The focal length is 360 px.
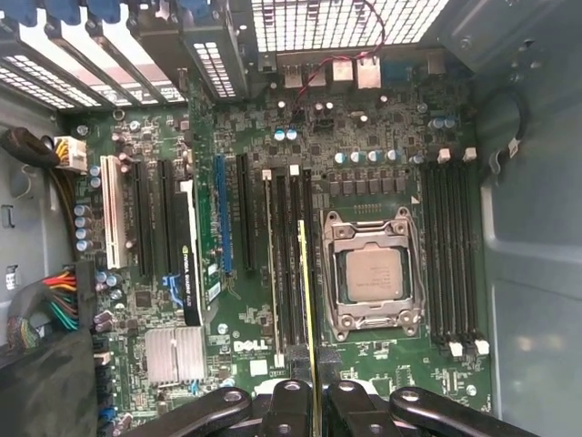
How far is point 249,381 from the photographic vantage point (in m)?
0.286

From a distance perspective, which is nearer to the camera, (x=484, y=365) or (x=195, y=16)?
(x=195, y=16)

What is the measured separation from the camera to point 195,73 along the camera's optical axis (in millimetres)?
223

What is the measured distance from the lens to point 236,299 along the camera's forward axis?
0.938ft

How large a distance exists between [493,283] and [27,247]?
1.109ft

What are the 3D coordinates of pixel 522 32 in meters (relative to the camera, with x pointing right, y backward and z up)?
(0.125, -0.190, 0.102)

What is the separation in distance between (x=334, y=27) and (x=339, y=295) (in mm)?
187

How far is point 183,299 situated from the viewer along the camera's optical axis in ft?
0.712

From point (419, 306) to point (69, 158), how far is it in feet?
0.944

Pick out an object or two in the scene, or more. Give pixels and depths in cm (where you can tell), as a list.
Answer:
- socket (370,278): 27.9 cm
- ram (306,301)

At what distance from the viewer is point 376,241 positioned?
0.917 feet

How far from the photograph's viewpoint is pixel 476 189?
28.6 cm

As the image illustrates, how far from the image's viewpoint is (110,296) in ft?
0.928

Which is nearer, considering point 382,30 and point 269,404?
point 269,404

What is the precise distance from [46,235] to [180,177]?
103 millimetres

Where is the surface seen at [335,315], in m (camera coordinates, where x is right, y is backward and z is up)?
(0.036, -0.283, -0.072)

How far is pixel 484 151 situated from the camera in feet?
0.914
